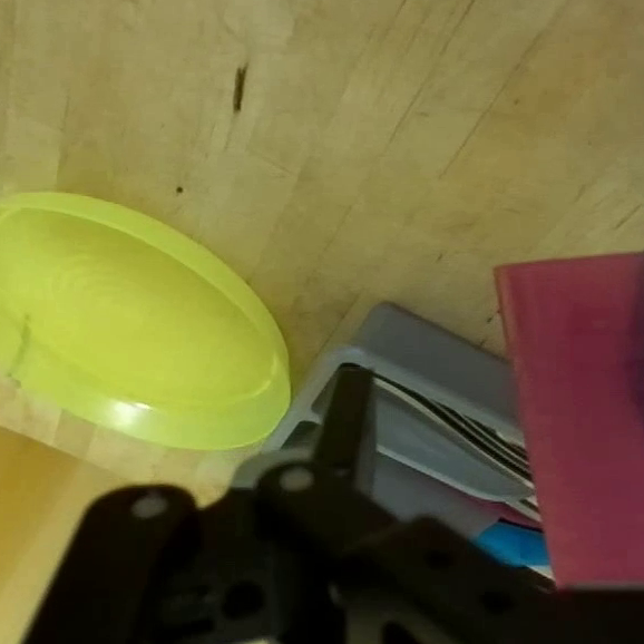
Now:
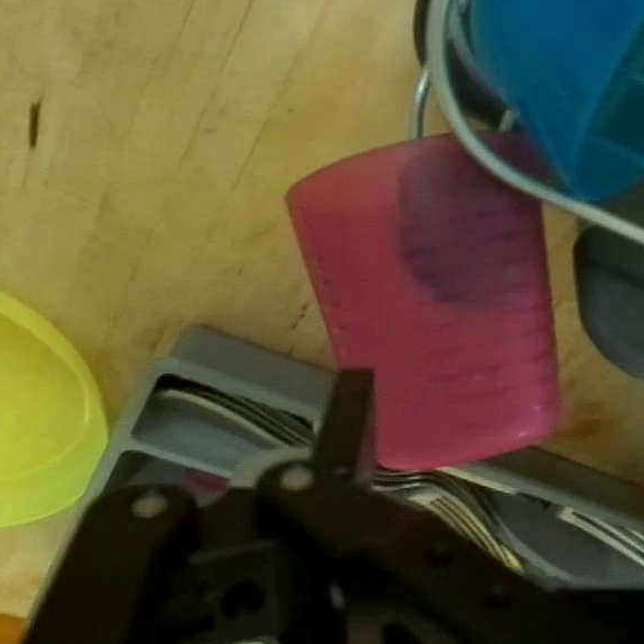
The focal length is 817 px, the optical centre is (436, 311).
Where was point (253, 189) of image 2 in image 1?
[463, 180]
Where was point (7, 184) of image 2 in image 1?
[210, 145]
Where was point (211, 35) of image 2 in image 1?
[435, 11]
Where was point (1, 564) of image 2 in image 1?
[190, 468]
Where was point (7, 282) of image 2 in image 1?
[206, 236]
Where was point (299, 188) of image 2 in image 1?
[510, 271]
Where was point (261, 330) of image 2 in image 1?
[453, 317]
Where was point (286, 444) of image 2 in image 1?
[465, 435]
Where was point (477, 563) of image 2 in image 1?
on the gripper
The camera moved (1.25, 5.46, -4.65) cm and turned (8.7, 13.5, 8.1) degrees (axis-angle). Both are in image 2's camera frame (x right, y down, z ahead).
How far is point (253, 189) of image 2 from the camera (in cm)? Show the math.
Same point in image 1: (463, 180)
Lens distortion: small
Corrected for the turn = (463, 180) rotated by (-8.7, -13.5, -8.1) degrees = (259, 315)
Disparity in y = 315 - 189 = 126 px
Pixels from centre = 315 - 311 = 4 px
Depth = (focal length × move down - pixels from centre × move ahead) / disparity = (817 × 5.46 - 4 × (-4.65)) / 126 = (4460.82 - (-18.6)) / 126 = 4479.42 / 126 = 35.6 cm
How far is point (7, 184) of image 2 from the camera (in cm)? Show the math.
Same point in image 1: (210, 145)
Lens distortion: small
Corrected for the turn = (210, 145) rotated by (-8.7, -13.5, -8.1) degrees = (-25, 312)
Disparity in y = 312 - 184 = 128 px
Pixels from centre = 312 - 311 = 1 px
Depth = (focal length × move down - pixels from centre × move ahead) / disparity = (817 × 5.46 - 1 × (-4.65)) / 128 = (4460.82 - (-4.65)) / 128 = 4465.47 / 128 = 34.9 cm
